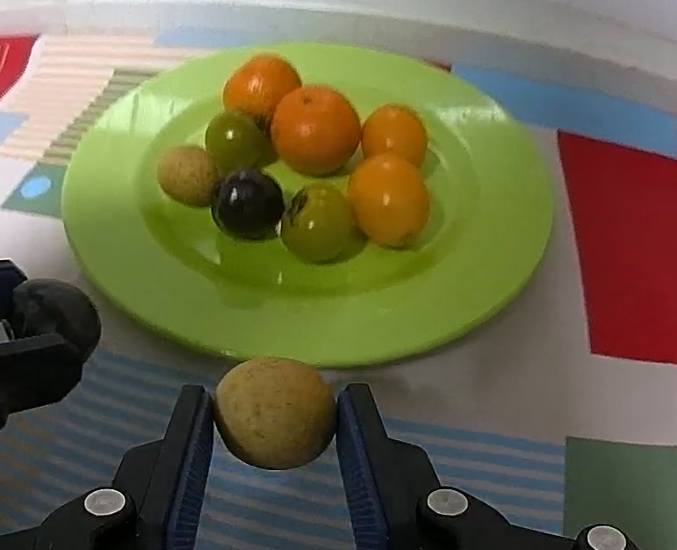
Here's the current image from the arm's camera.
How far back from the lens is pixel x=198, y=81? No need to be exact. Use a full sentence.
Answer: From the viewpoint of this photo, pixel x=198, y=81 is 28 cm away.
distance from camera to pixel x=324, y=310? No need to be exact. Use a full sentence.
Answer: From the viewpoint of this photo, pixel x=324, y=310 is 19 cm away.
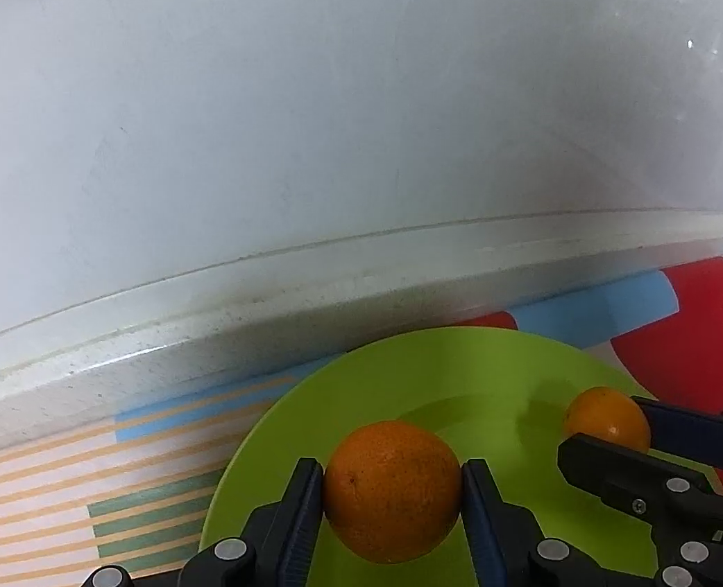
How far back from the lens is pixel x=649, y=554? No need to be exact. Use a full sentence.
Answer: From the viewpoint of this photo, pixel x=649, y=554 is 12 cm away.
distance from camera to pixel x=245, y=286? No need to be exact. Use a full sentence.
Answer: From the viewpoint of this photo, pixel x=245, y=286 is 16 cm away.
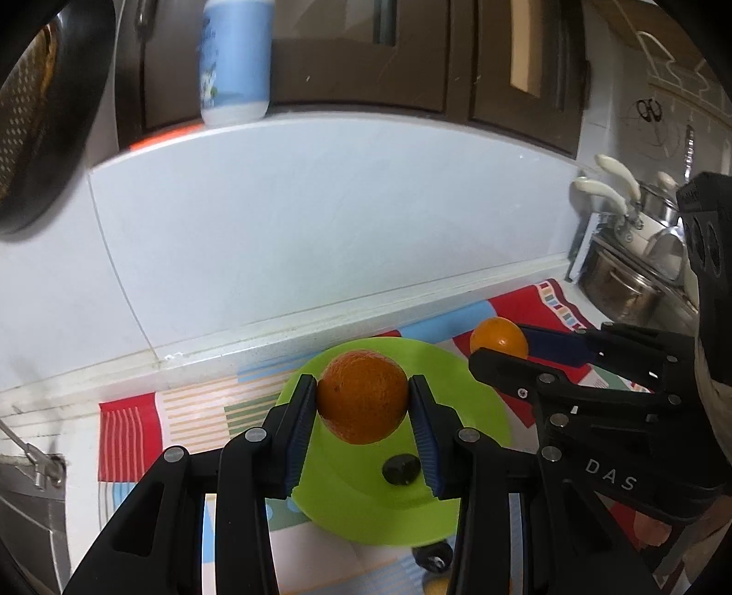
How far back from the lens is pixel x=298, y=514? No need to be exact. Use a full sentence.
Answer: From the viewpoint of this photo, pixel x=298, y=514 is 17 cm away.
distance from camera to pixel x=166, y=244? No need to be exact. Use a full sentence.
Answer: From the viewpoint of this photo, pixel x=166, y=244 is 19 cm away.
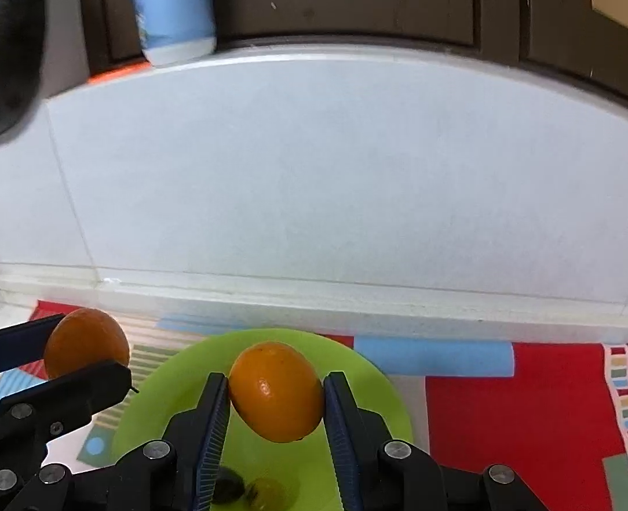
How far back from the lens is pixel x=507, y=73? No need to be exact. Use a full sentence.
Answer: From the viewpoint of this photo, pixel x=507, y=73 is 21 cm away.
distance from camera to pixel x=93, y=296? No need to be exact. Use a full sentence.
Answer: From the viewpoint of this photo, pixel x=93, y=296 is 33 cm away.
